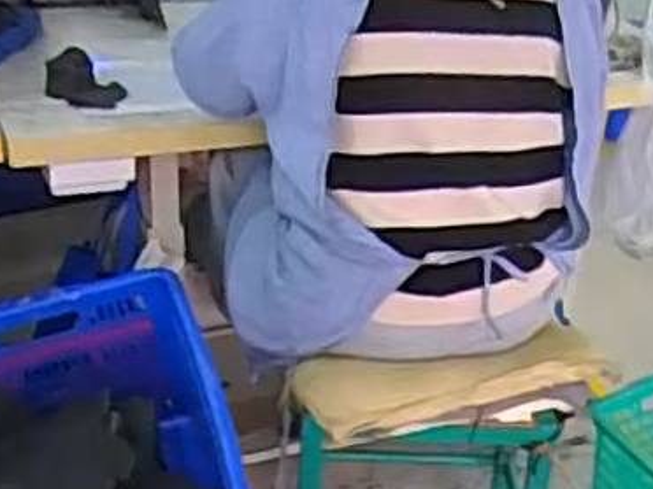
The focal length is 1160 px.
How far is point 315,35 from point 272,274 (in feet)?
1.089

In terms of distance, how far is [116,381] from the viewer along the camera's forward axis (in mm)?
1720

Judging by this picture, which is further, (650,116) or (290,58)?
(650,116)

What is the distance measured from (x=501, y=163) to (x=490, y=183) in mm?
30

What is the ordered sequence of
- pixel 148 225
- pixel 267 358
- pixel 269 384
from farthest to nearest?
1. pixel 269 384
2. pixel 148 225
3. pixel 267 358

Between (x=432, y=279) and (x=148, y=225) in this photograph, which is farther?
(x=148, y=225)

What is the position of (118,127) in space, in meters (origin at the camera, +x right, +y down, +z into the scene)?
(-0.291, -0.164, 1.672)

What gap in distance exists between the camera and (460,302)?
1.504 m

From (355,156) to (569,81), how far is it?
0.300m

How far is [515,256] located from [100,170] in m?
0.600

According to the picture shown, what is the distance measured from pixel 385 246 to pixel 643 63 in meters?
0.821

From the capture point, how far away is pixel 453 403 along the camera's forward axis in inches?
58.65

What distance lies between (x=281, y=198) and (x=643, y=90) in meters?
0.764

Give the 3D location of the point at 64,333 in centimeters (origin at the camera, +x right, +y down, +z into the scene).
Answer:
(-36.5, 12.6, 164.8)

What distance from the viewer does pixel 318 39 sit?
4.655 feet

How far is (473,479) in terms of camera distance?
2165 mm

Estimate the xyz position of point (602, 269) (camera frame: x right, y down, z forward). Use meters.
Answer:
(0.485, 0.042, 2.013)

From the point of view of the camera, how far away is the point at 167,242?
193.6cm

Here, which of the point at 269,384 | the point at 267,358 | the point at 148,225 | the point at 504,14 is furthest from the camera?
the point at 269,384

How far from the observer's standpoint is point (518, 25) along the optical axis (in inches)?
56.57

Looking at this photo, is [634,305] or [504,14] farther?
[634,305]

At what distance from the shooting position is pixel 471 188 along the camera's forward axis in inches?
56.94

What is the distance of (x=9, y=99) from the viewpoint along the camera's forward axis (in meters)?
1.677
